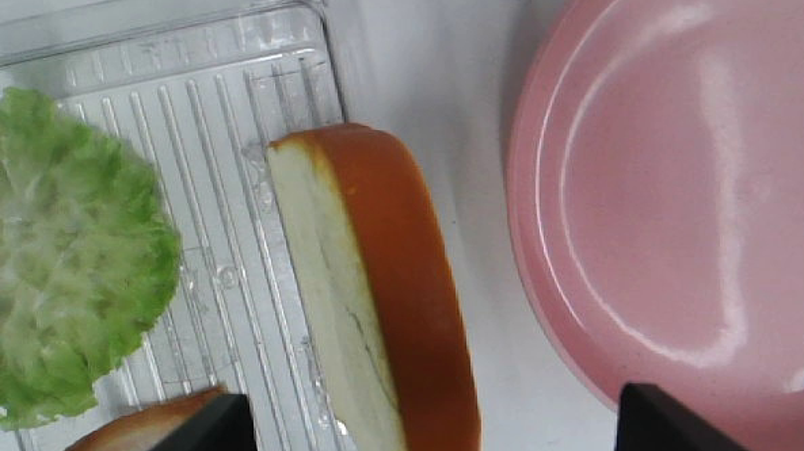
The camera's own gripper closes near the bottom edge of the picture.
<question>gripper-frame offset to the plate located at (688, 175), in metres? Round it.</question>
<answer>0.10m to the right, 0.01m up, 0.16m forward</answer>
